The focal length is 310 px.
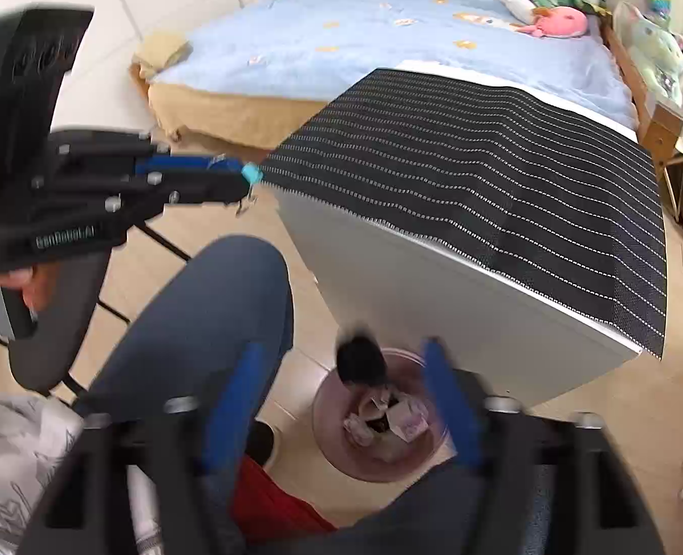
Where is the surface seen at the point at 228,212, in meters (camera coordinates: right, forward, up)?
(-0.397, 1.031, 0.225)

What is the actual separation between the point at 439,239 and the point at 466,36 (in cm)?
84.6

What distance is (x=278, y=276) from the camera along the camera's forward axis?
361 millimetres

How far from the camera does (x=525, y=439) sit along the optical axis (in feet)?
0.216

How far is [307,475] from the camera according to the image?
0.568 metres

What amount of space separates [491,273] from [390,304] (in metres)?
0.180

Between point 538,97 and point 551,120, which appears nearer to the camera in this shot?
point 551,120

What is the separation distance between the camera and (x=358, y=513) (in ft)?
1.662

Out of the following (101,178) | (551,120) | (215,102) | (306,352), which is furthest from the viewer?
(215,102)

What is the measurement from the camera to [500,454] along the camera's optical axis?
63 mm

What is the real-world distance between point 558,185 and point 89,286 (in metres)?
0.593

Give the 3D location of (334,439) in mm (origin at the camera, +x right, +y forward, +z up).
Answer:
(-11, 483, -278)

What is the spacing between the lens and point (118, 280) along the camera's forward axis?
0.986 m

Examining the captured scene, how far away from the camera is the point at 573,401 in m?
0.517

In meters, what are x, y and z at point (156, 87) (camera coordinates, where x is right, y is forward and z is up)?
(-0.856, 1.050, 0.869)

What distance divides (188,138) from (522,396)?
5.722 ft

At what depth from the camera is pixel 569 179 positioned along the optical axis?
0.763ft

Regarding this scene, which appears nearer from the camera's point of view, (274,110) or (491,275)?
(491,275)

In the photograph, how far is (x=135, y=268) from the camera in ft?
3.270

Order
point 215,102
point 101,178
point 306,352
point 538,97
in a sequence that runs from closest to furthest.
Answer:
point 101,178 < point 538,97 < point 306,352 < point 215,102

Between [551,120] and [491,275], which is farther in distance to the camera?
[551,120]

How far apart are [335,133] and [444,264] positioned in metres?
0.201

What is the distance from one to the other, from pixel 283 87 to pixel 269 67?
10.4cm
